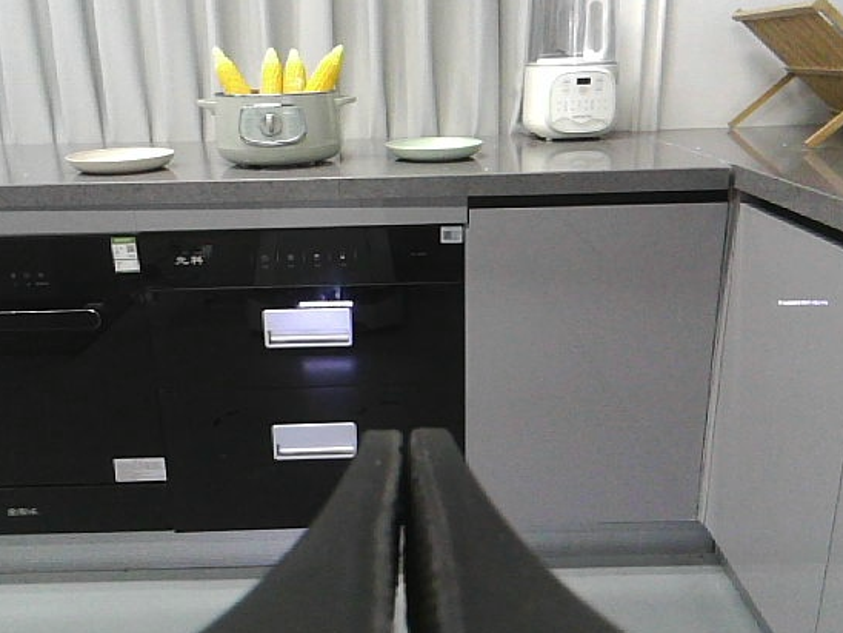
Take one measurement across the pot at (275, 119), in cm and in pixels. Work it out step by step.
Actual size ≈ 12.6 cm
Endpoints: (275, 94), (277, 165)
Size in the image = √((277 - 275)² + (165 - 94)²) = 71 px
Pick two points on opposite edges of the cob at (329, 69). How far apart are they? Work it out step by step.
Actual size ≈ 9.6 cm
Endpoints: (316, 92), (342, 50)
Size in the image = √((342 - 316)² + (92 - 50)²) = 49 px
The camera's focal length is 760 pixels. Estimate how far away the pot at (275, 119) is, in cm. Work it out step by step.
Depth = focal length × actual size / size in the image = 760 × 12.6 / 71 = 134.9 cm
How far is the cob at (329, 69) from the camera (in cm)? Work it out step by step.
Depth = focal length × actual size / size in the image = 760 × 9.6 / 49 = 148.9 cm
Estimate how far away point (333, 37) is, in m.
1.85
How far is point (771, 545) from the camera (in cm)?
123.5
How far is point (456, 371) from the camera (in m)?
1.45
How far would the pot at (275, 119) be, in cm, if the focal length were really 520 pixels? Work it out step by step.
Depth = focal length × actual size / size in the image = 520 × 12.6 / 71 = 92.3 cm
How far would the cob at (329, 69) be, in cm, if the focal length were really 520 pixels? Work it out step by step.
Depth = focal length × actual size / size in the image = 520 × 9.6 / 49 = 101.9 cm
